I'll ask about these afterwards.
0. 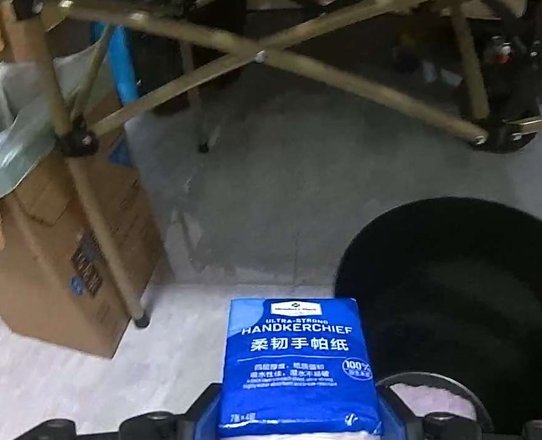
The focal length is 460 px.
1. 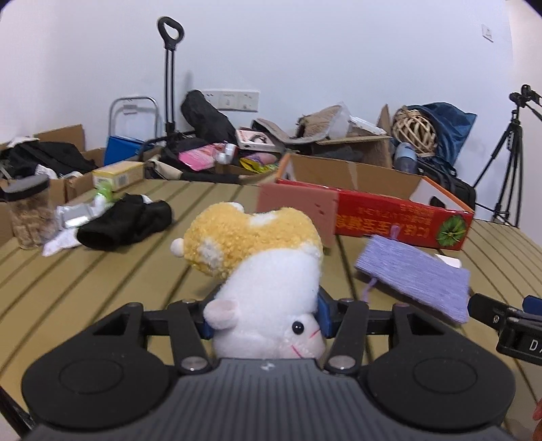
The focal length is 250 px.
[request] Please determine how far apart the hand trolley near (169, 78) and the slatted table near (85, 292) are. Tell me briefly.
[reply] Straight line: 871 mm.
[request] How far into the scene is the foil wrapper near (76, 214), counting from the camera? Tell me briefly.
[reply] Close to 352 mm.
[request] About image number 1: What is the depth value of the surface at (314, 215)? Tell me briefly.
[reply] Its depth is about 306 mm.
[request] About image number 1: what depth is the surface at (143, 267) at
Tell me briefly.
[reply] That's 260 mm.
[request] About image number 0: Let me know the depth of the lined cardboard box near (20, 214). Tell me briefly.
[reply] Roughly 412 mm from the viewpoint.
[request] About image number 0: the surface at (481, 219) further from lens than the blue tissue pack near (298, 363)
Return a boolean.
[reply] true
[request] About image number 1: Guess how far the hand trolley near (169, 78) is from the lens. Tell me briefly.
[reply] The depth is 783 mm.
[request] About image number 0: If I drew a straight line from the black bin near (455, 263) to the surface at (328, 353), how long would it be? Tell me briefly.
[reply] I get 311 mm.
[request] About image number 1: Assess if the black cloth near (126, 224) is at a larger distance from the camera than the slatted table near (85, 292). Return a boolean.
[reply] true
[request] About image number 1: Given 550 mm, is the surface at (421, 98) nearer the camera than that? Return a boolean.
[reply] false
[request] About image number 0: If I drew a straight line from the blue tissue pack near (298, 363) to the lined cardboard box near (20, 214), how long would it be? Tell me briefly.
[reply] About 378 mm, straight-line.
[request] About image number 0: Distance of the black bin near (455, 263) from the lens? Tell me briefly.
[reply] 413 mm or so.
